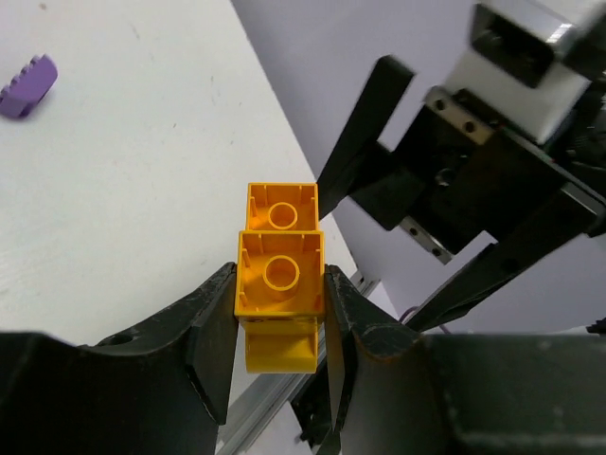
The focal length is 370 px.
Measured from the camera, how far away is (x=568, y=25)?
0.470ft

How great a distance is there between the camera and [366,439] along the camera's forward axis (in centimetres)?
6.9

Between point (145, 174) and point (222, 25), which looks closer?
point (145, 174)

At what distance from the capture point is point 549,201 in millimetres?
169

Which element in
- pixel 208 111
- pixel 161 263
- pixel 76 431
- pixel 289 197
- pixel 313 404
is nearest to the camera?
pixel 76 431

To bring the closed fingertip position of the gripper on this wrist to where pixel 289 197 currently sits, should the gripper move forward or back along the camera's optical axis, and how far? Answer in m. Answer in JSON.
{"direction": "forward", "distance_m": 0.021}

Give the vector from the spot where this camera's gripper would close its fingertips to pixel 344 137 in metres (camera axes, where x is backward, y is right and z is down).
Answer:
(-0.066, 0.033, -0.071)

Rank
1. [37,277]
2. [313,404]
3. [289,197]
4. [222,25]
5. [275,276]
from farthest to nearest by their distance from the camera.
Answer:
1. [222,25]
2. [313,404]
3. [37,277]
4. [289,197]
5. [275,276]

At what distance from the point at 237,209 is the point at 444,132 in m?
0.357

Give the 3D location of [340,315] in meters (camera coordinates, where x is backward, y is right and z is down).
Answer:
(-0.093, 0.011, 0.021)

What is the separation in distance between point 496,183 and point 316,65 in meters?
0.617

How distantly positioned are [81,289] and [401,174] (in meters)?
0.292

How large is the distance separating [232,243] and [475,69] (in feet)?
1.220

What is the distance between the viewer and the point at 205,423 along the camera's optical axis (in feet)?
0.297

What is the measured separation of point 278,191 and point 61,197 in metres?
0.277

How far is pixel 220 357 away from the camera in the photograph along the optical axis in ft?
0.346

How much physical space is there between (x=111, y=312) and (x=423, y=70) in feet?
2.008

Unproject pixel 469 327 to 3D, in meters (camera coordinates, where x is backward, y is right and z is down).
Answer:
(-0.731, 0.343, 0.191)

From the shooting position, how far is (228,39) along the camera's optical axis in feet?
2.168

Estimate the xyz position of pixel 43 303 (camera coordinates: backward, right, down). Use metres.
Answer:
(-0.306, -0.211, 0.061)

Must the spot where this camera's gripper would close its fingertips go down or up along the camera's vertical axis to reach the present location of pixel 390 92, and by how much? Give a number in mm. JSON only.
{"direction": "up", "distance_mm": 91}

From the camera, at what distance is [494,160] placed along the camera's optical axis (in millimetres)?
190

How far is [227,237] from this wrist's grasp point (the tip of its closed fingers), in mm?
359

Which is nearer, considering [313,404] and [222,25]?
[313,404]

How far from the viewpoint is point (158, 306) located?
0.387 m

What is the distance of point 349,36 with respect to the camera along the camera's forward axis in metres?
0.686

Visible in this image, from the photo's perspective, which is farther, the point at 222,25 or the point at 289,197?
the point at 222,25
